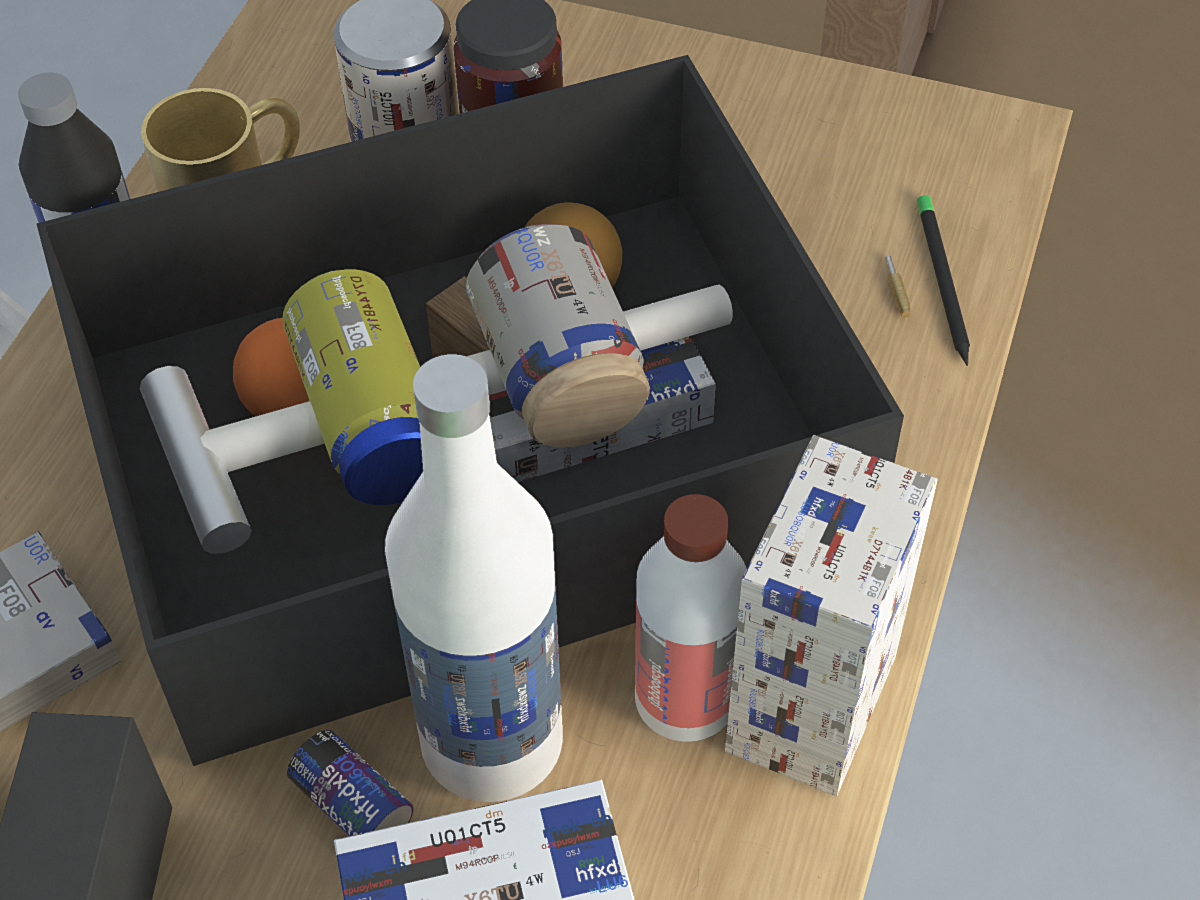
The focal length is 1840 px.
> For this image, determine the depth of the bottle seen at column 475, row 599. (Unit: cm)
80.6 cm
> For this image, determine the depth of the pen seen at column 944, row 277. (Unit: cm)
116.3 cm
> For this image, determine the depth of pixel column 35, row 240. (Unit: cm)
247.3 cm
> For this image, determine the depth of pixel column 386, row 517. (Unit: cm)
106.4 cm
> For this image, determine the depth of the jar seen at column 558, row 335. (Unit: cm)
99.0 cm
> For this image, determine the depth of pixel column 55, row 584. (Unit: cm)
100.7 cm
